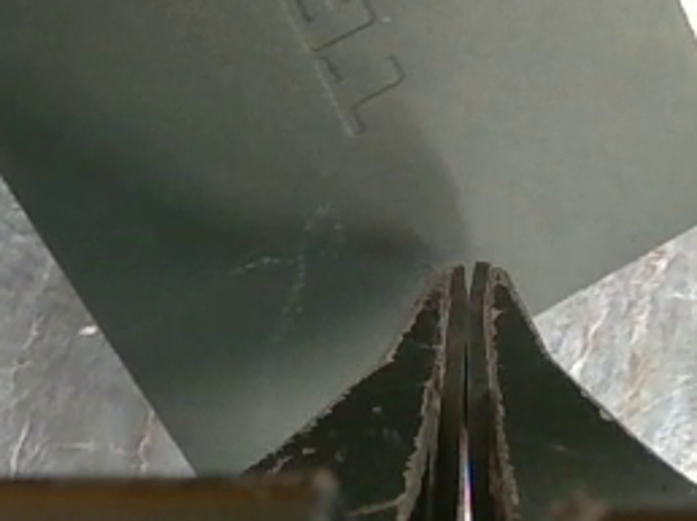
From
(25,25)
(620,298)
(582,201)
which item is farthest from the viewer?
(620,298)

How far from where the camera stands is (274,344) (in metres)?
0.162

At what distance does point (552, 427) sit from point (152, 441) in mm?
114

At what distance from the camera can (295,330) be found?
162 mm

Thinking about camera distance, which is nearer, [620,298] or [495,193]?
[495,193]

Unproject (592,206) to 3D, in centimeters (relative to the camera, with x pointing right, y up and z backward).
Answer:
(3.8, 0.8, -16.4)

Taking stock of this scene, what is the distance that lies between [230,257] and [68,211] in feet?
0.076

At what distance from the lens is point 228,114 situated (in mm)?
151

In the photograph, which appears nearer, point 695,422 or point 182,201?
point 182,201

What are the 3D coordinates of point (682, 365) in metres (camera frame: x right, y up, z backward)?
(0.066, -0.021, -0.205)

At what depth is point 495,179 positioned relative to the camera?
0.525 feet

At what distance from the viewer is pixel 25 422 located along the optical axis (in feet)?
0.616

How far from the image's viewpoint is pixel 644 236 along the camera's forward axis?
0.166 metres

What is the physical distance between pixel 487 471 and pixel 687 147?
97 millimetres

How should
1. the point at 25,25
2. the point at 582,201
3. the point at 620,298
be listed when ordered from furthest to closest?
the point at 620,298 > the point at 582,201 > the point at 25,25

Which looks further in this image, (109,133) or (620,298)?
(620,298)

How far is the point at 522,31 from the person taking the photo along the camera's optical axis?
0.153 metres

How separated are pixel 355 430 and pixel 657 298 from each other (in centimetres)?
12.3

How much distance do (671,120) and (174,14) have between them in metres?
0.077

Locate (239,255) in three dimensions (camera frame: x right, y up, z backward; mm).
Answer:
(-15, 1, -158)

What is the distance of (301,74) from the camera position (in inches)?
5.92

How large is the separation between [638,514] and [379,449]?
55 mm

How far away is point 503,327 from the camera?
121 millimetres
